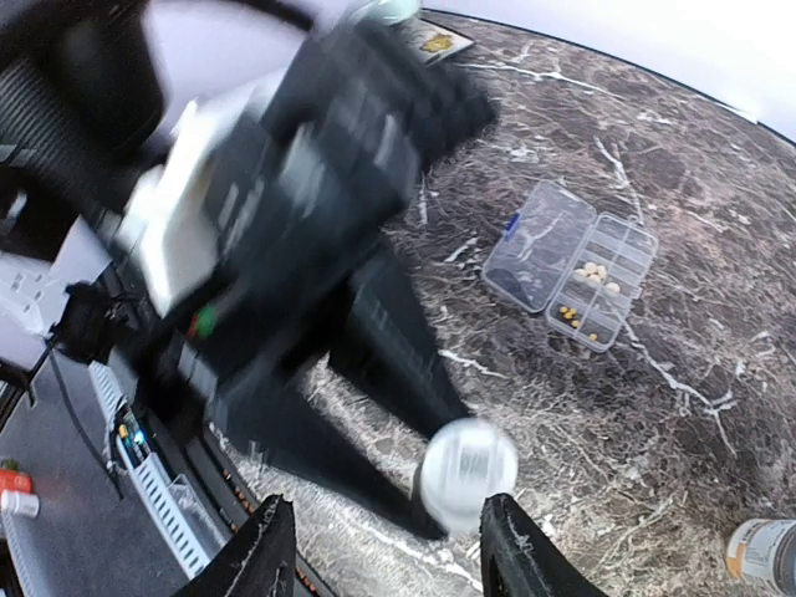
Query: If the robot picked up the white bottle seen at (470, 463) and carried it to the pill box seen at (556, 235), would that object end up farther from the camera or closer to it than where it started?
Result: farther
Query: Would moving the gripper left take it away from the pill box seen at (556, 235)? Return a boolean.
Result: True
Query: With respect to the pill box seen at (556, 235), does the white bottle appear down or up in the frame?
Result: down
Query: Which side of the gripper jaws is the white bottle on in the image, right or left?
Result: right
